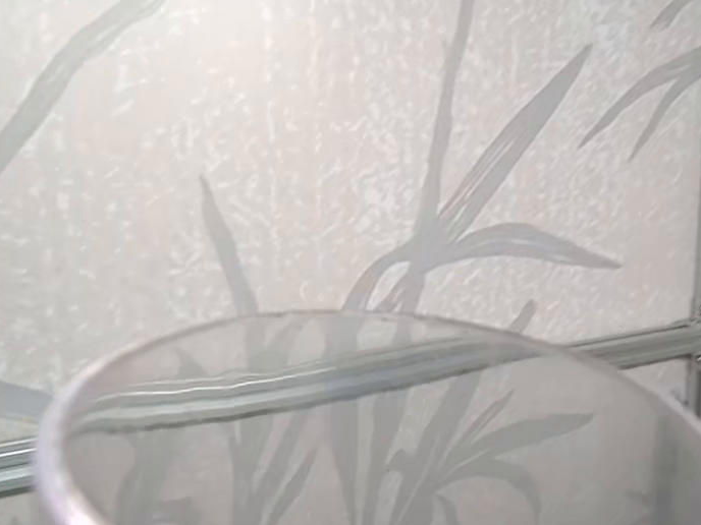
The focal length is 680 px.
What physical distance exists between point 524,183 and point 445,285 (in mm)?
141

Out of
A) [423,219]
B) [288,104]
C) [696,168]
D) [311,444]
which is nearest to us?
[311,444]

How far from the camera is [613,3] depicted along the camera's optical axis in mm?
788

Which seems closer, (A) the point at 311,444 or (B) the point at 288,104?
(A) the point at 311,444

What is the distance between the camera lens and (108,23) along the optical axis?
570mm

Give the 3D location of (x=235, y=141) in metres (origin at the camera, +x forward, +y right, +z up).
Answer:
(0.624, -0.102, 0.099)

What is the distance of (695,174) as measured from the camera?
0.88m

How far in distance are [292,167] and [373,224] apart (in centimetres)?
10.0

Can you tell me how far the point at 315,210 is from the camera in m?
0.67

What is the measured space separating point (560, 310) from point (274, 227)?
0.37 metres

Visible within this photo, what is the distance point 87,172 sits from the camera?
22.61 inches

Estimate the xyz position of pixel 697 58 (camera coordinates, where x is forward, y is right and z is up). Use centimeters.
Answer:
(85.4, 42.8, 23.3)

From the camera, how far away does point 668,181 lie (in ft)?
2.81

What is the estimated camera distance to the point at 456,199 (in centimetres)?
73.1

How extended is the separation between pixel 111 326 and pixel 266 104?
230 mm

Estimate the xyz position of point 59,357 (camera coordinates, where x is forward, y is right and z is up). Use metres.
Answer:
(0.580, -0.246, -0.077)

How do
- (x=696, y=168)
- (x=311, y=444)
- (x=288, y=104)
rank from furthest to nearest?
(x=696, y=168) → (x=288, y=104) → (x=311, y=444)

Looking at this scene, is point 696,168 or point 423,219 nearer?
point 423,219

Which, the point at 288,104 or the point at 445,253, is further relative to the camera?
the point at 445,253

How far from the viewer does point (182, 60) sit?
597mm

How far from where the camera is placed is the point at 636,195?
33.03 inches

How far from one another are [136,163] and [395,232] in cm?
26.0

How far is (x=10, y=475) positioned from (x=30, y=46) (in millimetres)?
316
